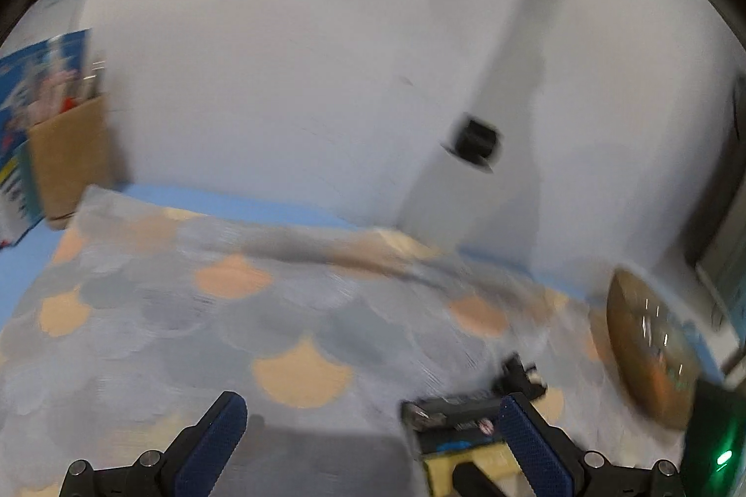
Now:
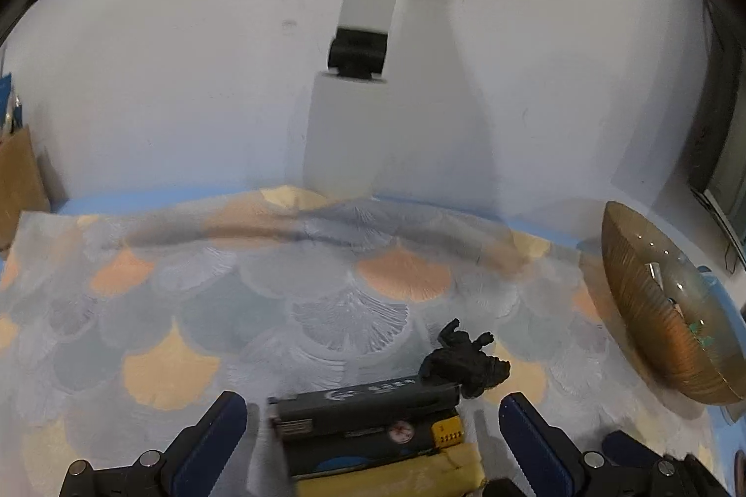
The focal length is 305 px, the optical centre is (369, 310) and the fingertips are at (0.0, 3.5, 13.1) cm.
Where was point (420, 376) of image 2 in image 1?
[493, 390]
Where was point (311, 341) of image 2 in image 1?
[428, 361]
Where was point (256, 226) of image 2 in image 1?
[378, 263]
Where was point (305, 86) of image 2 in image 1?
[405, 138]
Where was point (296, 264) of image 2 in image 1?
[409, 299]
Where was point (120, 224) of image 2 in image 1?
[233, 230]
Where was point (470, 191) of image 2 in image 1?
[516, 250]
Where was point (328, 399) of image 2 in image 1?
[447, 402]
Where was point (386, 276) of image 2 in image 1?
[468, 316]
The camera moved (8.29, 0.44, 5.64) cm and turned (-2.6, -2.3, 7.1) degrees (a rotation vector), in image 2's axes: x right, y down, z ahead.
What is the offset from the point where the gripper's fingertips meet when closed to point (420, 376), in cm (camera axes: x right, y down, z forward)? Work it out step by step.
In image 1: (493, 390)
Lens distortion: too large to triangulate
Depth by eye ≈ 14.2 cm
Right of the camera = (x - centre x) × depth / focal length = (420 - 369) × 14.2 / 305 = 2.4 cm
Down from the camera = (y - centre y) × depth / focal length = (376 - 310) × 14.2 / 305 = 3.1 cm
From the fingertips = (right, down, depth) - fingertips = (2.4, 3.1, 14.2) - (0.0, 3.5, 13.1) = (2.4, -0.4, 1.1) cm
Between the fingers? maybe
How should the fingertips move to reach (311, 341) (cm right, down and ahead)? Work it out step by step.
In image 1: (428, 361)
Lens distortion: small
With the camera's turn undone = (428, 361) rotated by (2.6, 2.3, -7.1) degrees = (445, 339)
Shift in x = 445 - 311 = 134 px
Pixels from centre = 445 - 369 = 76 px
Depth = (focal length × move right - pixels from centre × move ahead) / shift = (305 × 8.29 - 76 × 5.64) / 134 = (2528.45 - 428.64) / 134 = 2099.81 / 134 = 15.7 cm
Right of the camera = (x - centre x) × depth / focal length = (311 - 369) × 15.7 / 305 = -3.0 cm
Down from the camera = (y - centre y) × depth / focal length = (341 - 310) × 15.7 / 305 = 1.6 cm
From the fingertips = (right, down, depth) - fingertips = (-3.0, 1.6, 15.7) - (0.0, 3.5, 13.1) = (-3.0, -1.9, 2.6) cm
Between the fingers? no
